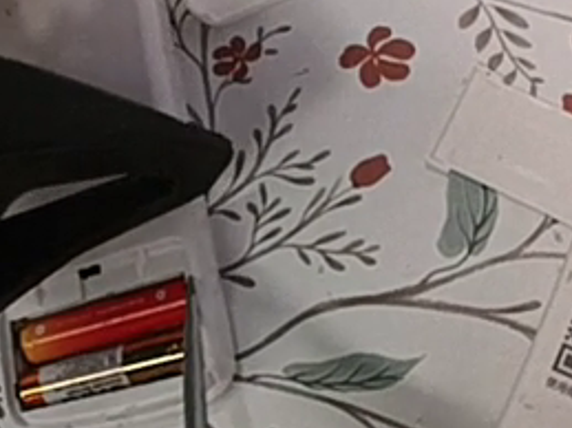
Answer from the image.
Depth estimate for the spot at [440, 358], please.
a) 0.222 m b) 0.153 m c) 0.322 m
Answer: b)
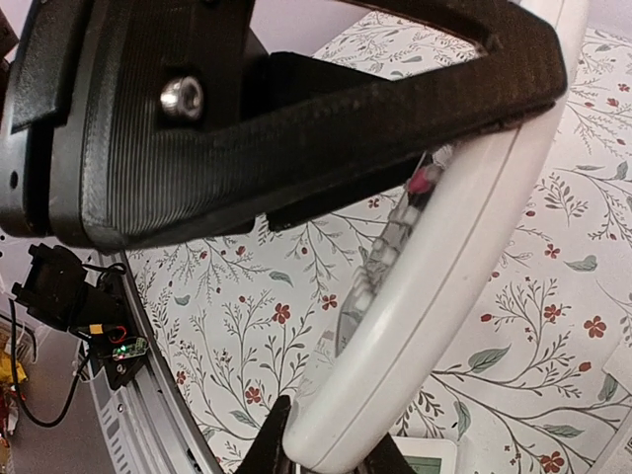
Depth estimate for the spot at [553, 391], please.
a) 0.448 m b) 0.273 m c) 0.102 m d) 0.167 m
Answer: d)
